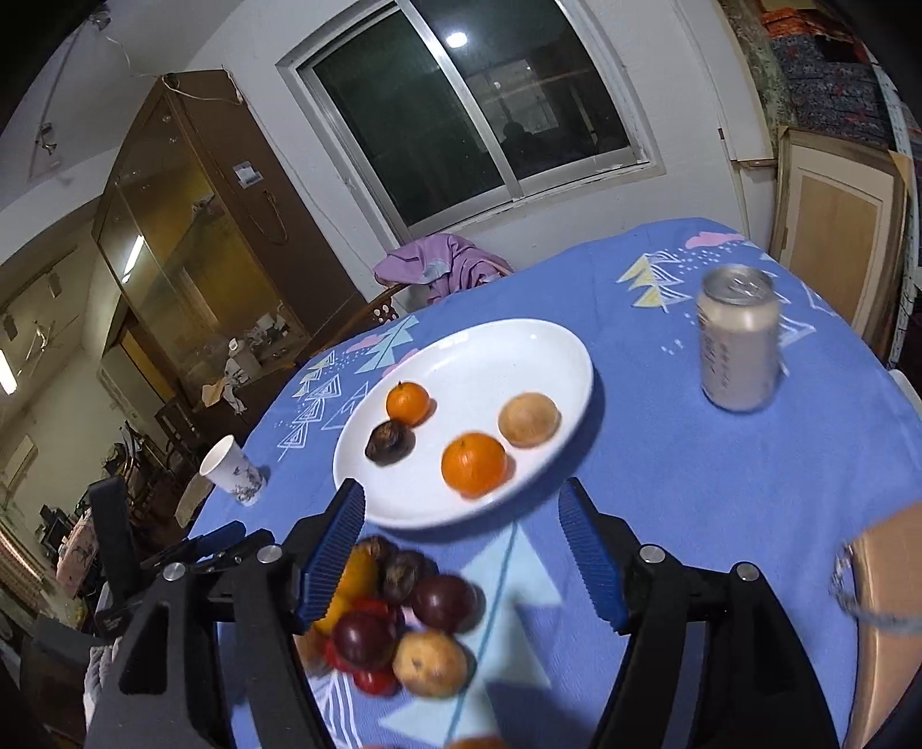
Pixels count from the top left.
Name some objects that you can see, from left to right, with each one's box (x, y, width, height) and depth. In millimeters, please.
white paper cup: [199, 435, 67, 71], 382 mm
brown round fruit: [293, 626, 37, 50], 187 mm
red fruit: [323, 639, 32, 34], 179 mm
white plate: [333, 319, 260, 210], 390 mm
red fruit: [352, 598, 50, 27], 196 mm
red fruit: [353, 670, 46, 27], 157 mm
dark brown dried fruit: [356, 535, 43, 32], 243 mm
dark brown dried fruit: [365, 419, 49, 47], 325 mm
purple cloth: [374, 233, 139, 71], 1071 mm
dark brown dried fruit: [381, 550, 58, 55], 217 mm
brown round fruit: [392, 631, 76, 67], 151 mm
brown round fruit: [498, 392, 63, 56], 257 mm
silver beverage can: [698, 264, 82, 148], 161 mm

